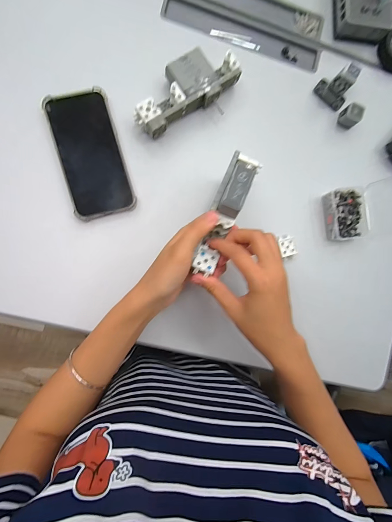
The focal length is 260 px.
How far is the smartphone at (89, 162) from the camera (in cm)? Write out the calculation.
Edges: (70, 93), (106, 216)
Actual span across the view ≈ 17.2 cm
Apparent span = √((106 - 70)² + (216 - 93)²) = 128 px
Depth = focal length × actual span / apparent span = 260 × 17.2 / 128 = 34.9 cm
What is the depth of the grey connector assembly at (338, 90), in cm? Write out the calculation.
Edges: (354, 63), (323, 102)
Actual span across the view ≈ 7.3 cm
Apparent span = √((354 - 323)² + (102 - 63)²) = 50 px
Depth = focal length × actual span / apparent span = 260 × 7.3 / 50 = 38.0 cm
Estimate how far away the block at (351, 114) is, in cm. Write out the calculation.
Edges: (361, 105), (340, 127)
Actual span across the view ≈ 4.5 cm
Apparent span = √((361 - 340)² + (127 - 105)²) = 30 px
Depth = focal length × actual span / apparent span = 260 × 4.5 / 30 = 39.0 cm
